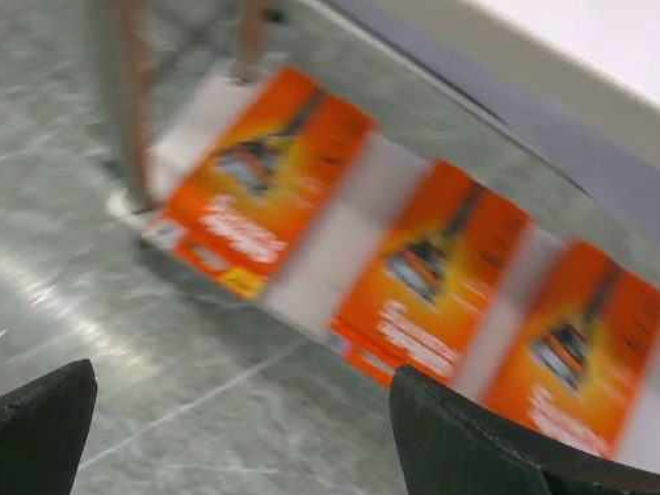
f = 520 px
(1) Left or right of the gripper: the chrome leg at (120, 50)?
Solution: Left.
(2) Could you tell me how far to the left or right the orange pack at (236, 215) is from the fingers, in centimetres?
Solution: Left by 1.2 cm.
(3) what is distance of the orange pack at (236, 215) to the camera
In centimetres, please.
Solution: 40.0 cm.
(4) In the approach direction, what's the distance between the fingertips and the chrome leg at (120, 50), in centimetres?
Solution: 18.3 cm.
